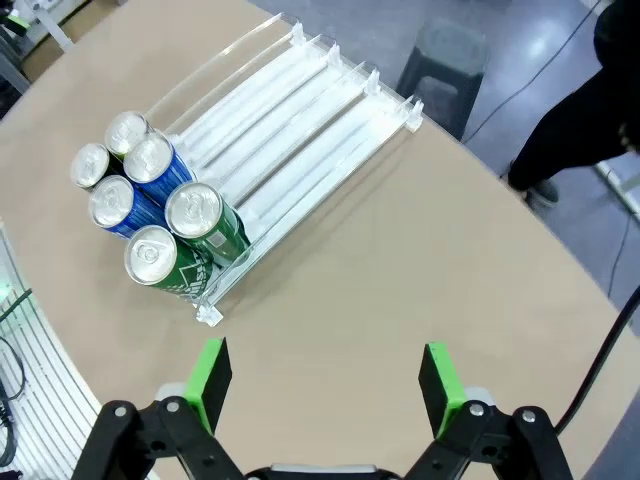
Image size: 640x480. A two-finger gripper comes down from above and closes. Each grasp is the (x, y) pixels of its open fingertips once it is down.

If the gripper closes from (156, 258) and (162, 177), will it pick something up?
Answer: No

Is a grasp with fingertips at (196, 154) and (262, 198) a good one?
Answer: No

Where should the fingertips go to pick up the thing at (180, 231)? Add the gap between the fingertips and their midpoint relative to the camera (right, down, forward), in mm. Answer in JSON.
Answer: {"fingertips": [[159, 219], [159, 307]], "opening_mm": 84, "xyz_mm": [-150, 14, 313]}

